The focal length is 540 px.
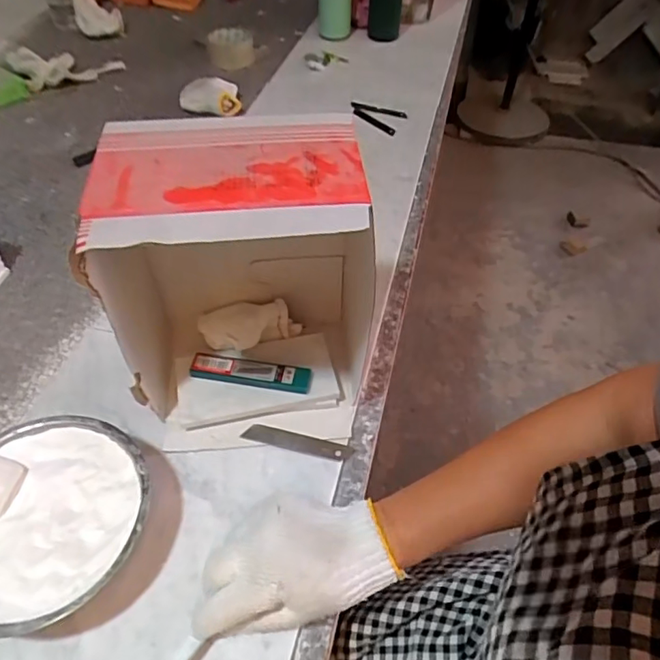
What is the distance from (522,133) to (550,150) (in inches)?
6.29

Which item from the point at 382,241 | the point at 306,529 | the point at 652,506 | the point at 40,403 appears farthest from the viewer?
the point at 382,241

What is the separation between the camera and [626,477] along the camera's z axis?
0.801 ft

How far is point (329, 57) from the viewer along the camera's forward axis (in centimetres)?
108.3

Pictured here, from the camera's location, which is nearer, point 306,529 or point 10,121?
point 306,529

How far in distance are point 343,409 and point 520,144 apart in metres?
2.274

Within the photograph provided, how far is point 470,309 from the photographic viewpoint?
170.1cm

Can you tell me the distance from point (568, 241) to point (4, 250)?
182.8cm

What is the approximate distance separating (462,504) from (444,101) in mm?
833

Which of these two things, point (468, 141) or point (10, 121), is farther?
point (468, 141)

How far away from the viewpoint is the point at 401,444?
1.408 m

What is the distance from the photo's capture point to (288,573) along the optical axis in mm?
367

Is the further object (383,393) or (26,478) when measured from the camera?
(383,393)

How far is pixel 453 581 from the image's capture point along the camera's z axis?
45.3cm

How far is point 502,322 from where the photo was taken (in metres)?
1.720

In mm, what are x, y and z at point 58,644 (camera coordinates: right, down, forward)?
(-198, 230, 397)

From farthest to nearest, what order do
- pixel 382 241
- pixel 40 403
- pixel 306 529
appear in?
1. pixel 382 241
2. pixel 40 403
3. pixel 306 529

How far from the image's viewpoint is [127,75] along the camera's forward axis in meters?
1.057

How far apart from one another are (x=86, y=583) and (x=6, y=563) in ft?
0.216

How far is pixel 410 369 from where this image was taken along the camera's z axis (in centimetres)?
157.4

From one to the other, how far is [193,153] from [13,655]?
15.08 inches

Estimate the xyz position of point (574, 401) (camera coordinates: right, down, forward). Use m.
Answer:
(0.180, 0.053, 0.401)

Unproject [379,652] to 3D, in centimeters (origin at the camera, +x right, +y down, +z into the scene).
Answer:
(4.2, 27.5, 46.4)
